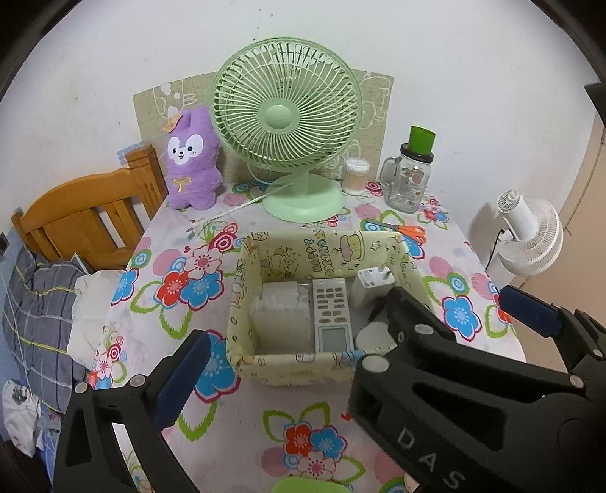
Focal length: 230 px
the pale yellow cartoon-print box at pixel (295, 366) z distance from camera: 17.2 cm
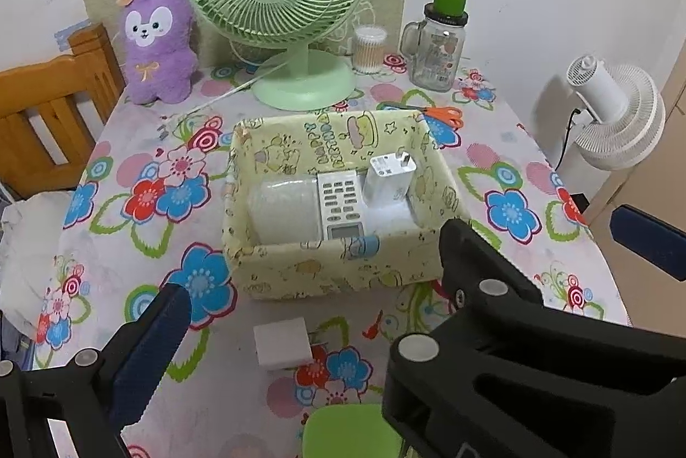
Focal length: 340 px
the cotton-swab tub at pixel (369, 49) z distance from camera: 54.0 cm
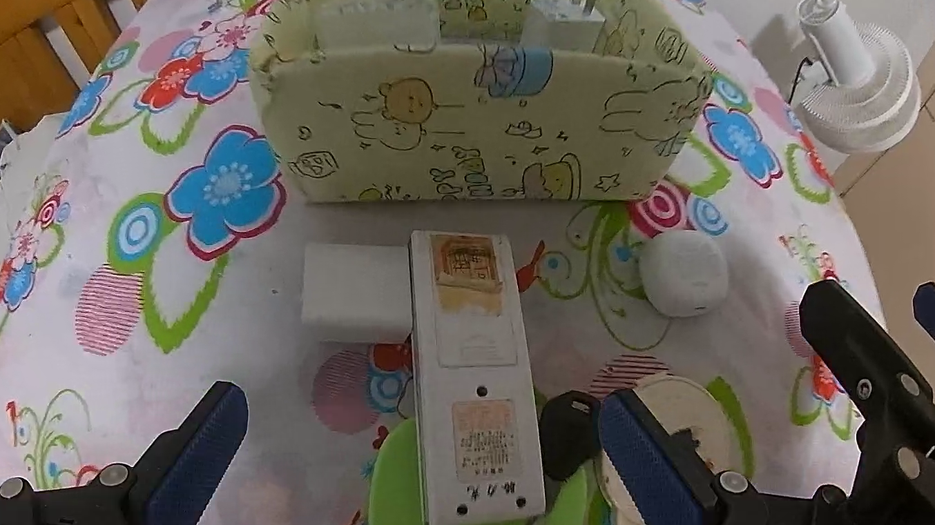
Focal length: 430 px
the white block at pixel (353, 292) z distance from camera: 17.6 cm
